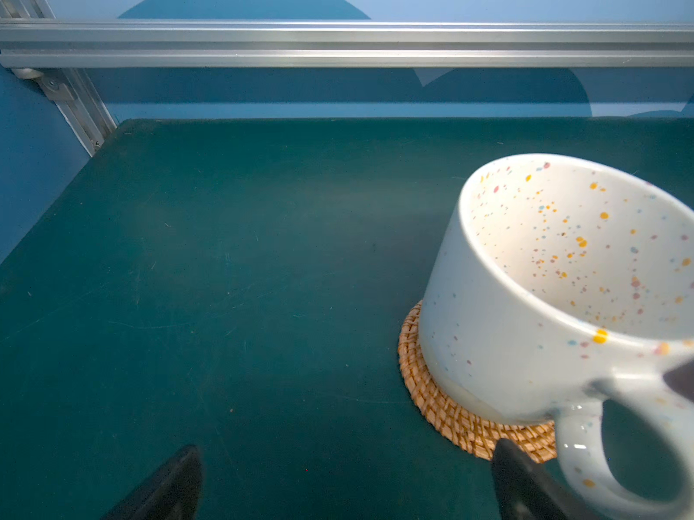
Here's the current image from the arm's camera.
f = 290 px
What depth would a depth sensor at the camera report for pixel (268, 115)? Answer in a sentence.
The photo places pixel (268, 115) at a depth of 37.4cm.
Tell me if pixel (593, 390) is farther away than pixel (417, 167). Yes or no?
No.
In this picture, how far from the camera is pixel (554, 206)? Answer in a sentence.
The camera sees pixel (554, 206) at a depth of 13.8cm.
